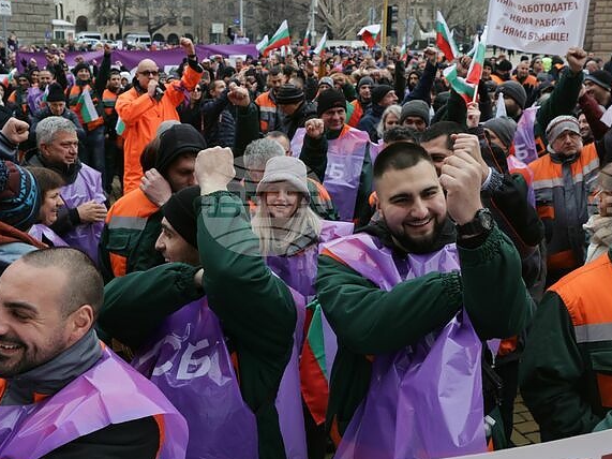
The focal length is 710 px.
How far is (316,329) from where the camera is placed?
8.81ft

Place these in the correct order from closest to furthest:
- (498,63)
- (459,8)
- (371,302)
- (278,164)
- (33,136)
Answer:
(371,302)
(278,164)
(33,136)
(498,63)
(459,8)

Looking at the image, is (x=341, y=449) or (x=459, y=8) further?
(x=459, y=8)

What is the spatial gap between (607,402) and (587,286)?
370 millimetres

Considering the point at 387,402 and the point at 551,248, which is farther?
the point at 551,248

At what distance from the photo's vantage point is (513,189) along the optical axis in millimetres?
3255

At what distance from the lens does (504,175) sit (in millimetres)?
3423

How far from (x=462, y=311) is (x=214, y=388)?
0.83 metres

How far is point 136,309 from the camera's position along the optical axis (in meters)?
2.27

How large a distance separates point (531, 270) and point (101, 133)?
6.15 m

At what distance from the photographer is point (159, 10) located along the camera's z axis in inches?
3019

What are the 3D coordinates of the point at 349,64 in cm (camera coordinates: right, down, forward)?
(95, -358, 1541)

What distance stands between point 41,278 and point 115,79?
331 inches

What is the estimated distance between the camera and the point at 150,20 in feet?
244

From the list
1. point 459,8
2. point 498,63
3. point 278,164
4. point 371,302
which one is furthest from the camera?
point 459,8

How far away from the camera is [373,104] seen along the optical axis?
7.99 m

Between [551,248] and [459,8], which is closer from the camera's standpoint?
[551,248]

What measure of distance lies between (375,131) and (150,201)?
4.28m

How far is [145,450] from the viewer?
1.74m

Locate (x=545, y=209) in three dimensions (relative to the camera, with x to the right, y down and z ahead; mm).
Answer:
(1513, -130, 4613)

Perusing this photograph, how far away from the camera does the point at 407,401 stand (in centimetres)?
206

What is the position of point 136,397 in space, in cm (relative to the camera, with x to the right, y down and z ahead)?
(-42, 42, 176)

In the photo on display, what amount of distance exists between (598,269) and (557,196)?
2.32m
